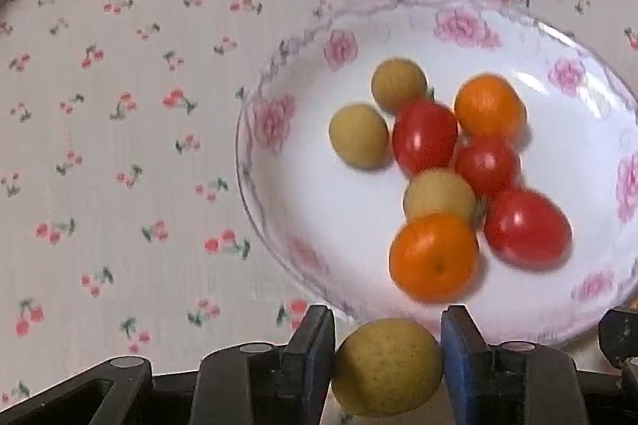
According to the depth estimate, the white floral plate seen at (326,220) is 25 centimetres from the camera.
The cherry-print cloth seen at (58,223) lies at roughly 24 centimetres from the camera.
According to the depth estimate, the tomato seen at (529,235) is 23 centimetres from the camera.
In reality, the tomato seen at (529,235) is 4 centimetres wide.
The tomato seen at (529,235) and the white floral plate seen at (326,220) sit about 8 centimetres from each other.
